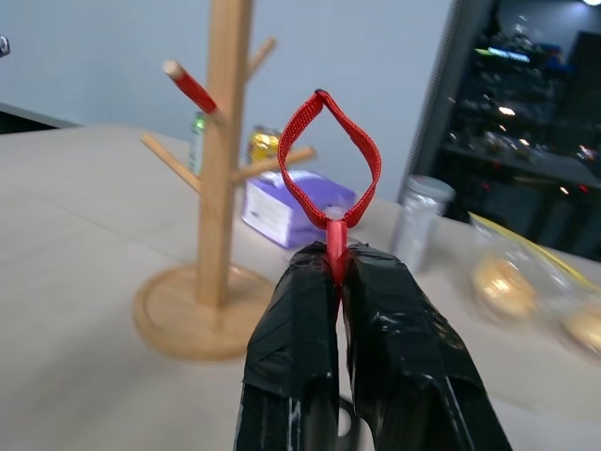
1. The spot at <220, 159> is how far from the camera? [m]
0.249 m
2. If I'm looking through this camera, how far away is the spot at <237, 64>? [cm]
22.9 cm
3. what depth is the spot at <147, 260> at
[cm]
38.4 cm
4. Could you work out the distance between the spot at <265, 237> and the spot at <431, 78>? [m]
0.586 m
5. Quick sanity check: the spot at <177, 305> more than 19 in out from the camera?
No
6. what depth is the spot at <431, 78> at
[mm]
808 mm
